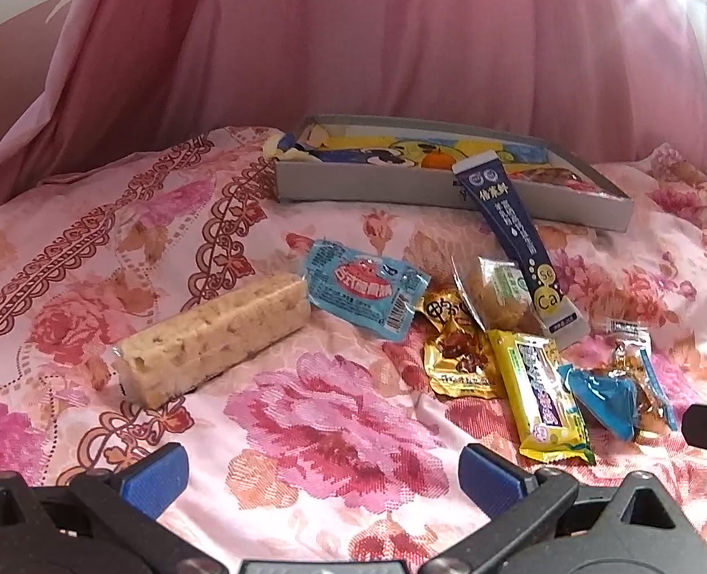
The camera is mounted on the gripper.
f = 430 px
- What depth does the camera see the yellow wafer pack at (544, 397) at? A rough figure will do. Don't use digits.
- twenty-four centimetres
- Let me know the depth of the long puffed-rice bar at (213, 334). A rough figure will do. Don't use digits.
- twenty-three centimetres
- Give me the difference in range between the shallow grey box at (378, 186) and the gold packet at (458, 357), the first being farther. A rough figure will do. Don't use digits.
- eight centimetres
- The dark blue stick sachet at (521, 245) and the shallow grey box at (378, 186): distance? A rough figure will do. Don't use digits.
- thirteen centimetres
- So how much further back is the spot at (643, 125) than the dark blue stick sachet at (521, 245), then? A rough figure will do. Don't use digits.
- eighteen centimetres
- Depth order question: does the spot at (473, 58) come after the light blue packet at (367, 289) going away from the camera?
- yes
